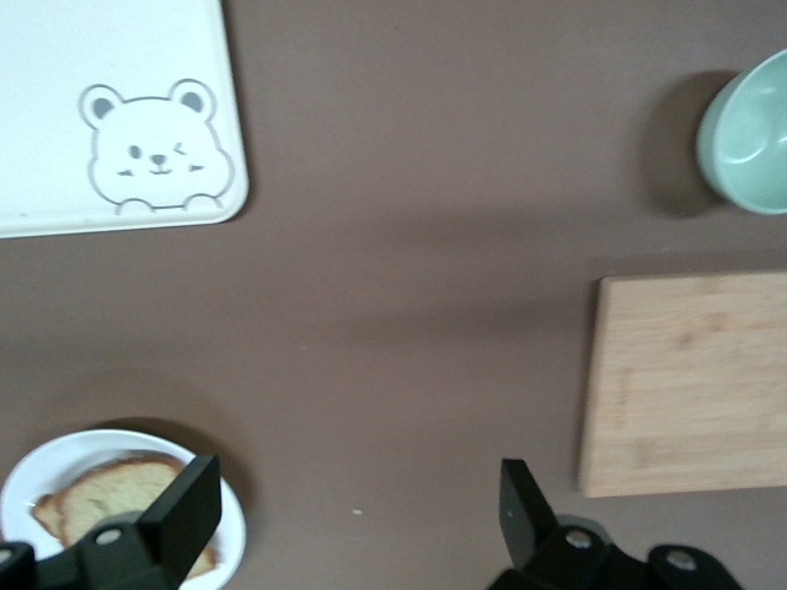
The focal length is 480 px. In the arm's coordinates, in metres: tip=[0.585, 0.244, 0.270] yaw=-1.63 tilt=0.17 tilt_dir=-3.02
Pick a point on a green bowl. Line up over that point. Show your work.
Green bowl: pixel (747, 139)
Spot straight below the gripper: (371, 277)
Error right in the picture: about 0.318 m
Error up in the picture: about 0.115 m
Picture right, in the arm's axes = (cos(yaw), sin(yaw)) = (cos(-1.63), sin(-1.63)) = (-0.059, -0.998)
Picture up, in the arm's axes = (-sin(yaw), cos(yaw)) = (0.998, -0.059)
Move = error right * picture right + error up * picture up = 0.318 * (-0.059, -0.998) + 0.115 * (0.998, -0.059) = (0.096, -0.324) m
New position = tip + move = (0.585, 0.244) + (0.096, -0.324) = (0.681, -0.080) m
Distance to move = sqrt(0.096^2 + (-0.324)^2) = 0.338 m
Lined up before the move (within 0.02 m)? 0.338 >= 0.02, so no
